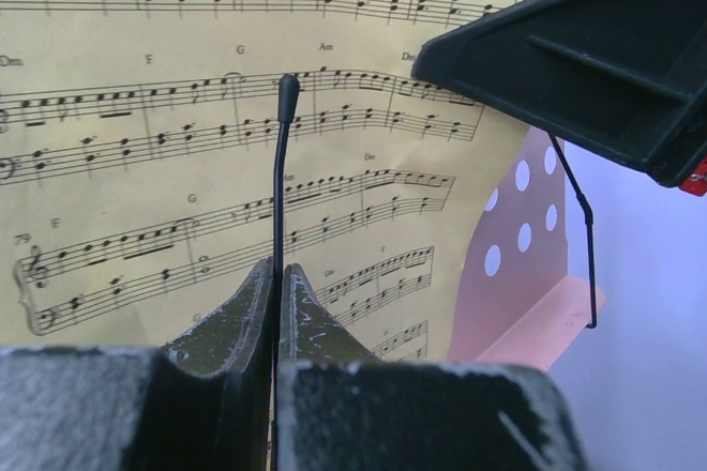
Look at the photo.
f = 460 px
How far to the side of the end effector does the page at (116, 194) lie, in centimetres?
Left 5.0 cm.
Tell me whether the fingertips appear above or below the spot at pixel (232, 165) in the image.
Below.
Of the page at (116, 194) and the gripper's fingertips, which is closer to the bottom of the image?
The gripper's fingertips.
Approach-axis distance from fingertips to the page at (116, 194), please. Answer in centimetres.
Approx. 1.2 cm.
